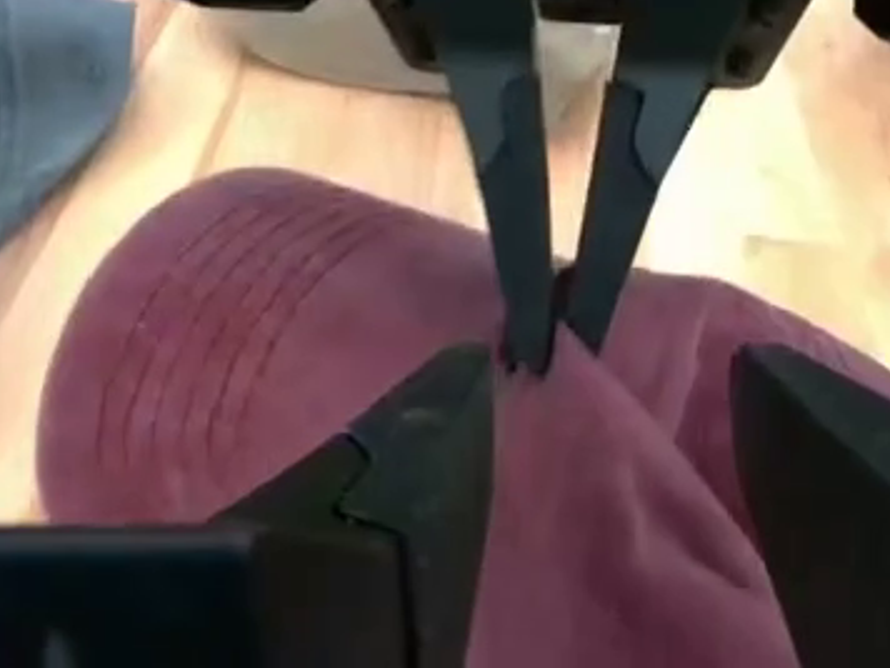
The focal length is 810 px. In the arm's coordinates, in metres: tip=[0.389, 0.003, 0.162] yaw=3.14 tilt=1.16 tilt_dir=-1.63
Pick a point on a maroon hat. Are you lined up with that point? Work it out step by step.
Maroon hat: pixel (283, 291)
Going straight down, the gripper lands at: (578, 456)
Offset right in the picture ≈ -0.054 m
Offset up in the picture ≈ 0.034 m
Picture right, in the arm's axes = (cos(yaw), sin(yaw)) = (cos(3.14), sin(3.14)) = (-1.000, 0.002)
Picture up, in the arm's axes = (-sin(yaw), cos(yaw)) = (-0.002, -1.000)
Move = offset right × picture right + offset up × picture up = -0.054 × (-1.000, 0.002) + 0.034 × (-0.002, -1.000) = (0.054, -0.034) m
Target = tip + move = (0.389, 0.003) + (0.054, -0.034) = (0.443, -0.031) m
Distance to move = √(0.054² + (-0.034)²) = 0.064 m
Lined up (within 0.02 m)? 0.064 ≥ 0.02, so no
